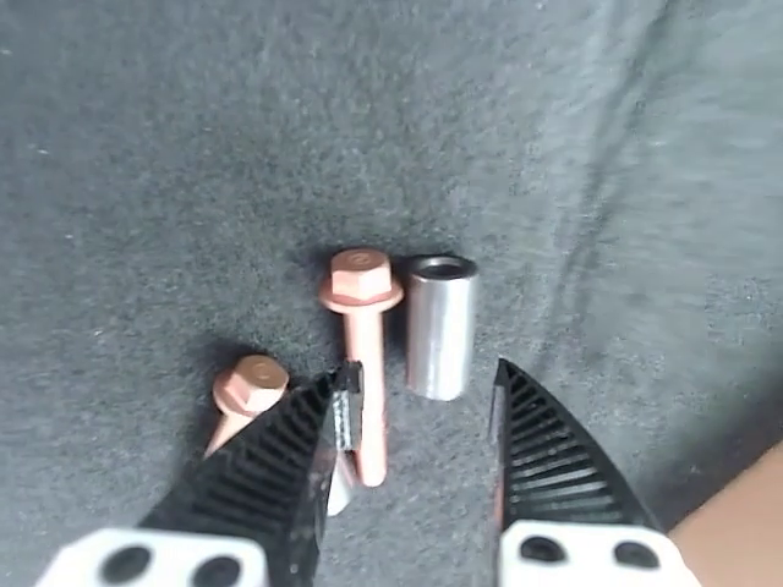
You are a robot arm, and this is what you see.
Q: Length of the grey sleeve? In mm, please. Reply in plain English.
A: I'd say 39 mm.
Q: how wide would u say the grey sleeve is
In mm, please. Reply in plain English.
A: The grey sleeve: about 17 mm.
